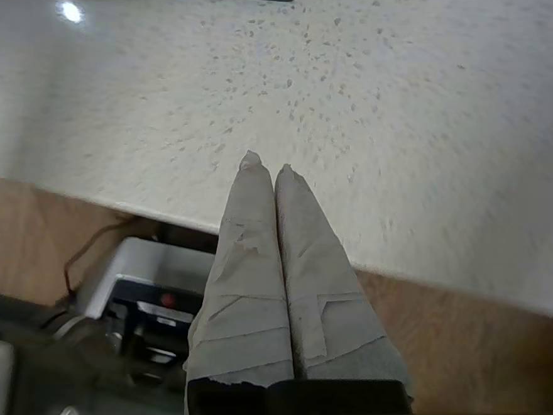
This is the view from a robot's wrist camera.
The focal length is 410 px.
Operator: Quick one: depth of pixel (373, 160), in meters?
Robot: 0.240 meters
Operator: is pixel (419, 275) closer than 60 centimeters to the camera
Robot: yes
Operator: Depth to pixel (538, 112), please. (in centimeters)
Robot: 22.3 centimeters
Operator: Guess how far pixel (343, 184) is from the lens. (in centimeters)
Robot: 24.4 centimeters
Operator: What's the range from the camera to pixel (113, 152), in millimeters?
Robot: 263 millimeters
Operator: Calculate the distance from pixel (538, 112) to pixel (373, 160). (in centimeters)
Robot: 8.4 centimeters
